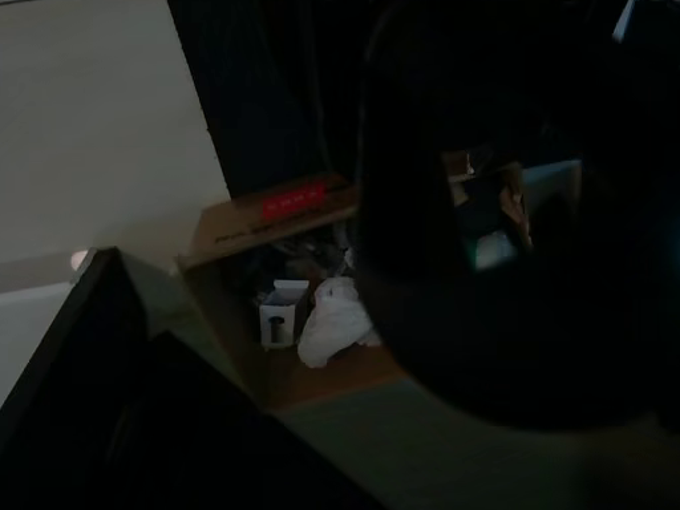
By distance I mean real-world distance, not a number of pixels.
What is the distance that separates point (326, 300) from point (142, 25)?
0.390m

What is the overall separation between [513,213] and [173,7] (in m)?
0.467

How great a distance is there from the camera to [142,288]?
0.784 m

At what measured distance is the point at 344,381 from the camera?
28.76 inches

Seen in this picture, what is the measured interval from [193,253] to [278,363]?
0.247 meters

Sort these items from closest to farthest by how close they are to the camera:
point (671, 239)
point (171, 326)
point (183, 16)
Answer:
point (671, 239) → point (183, 16) → point (171, 326)

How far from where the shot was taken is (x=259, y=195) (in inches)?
28.01

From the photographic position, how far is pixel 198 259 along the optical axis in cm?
61.0

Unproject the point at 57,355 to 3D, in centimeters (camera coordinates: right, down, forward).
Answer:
(-30.2, 10.8, 58.4)

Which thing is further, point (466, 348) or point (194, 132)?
point (194, 132)

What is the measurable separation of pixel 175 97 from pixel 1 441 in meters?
0.407

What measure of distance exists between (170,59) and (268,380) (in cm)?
44.6

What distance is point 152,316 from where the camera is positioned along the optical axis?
810 mm

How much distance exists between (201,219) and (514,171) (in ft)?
1.316

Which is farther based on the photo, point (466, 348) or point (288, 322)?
point (288, 322)

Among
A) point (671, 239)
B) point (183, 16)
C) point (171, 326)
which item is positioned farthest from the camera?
point (171, 326)

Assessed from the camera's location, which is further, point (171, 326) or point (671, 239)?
point (171, 326)

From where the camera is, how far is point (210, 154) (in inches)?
27.30

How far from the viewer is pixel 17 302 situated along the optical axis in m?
0.681

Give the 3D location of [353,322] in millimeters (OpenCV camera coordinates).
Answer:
(21, 88, 697)

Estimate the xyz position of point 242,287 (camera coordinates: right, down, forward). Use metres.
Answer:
(-0.130, 0.044, 0.726)

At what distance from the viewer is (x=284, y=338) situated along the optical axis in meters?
0.763

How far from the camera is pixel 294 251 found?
0.710m
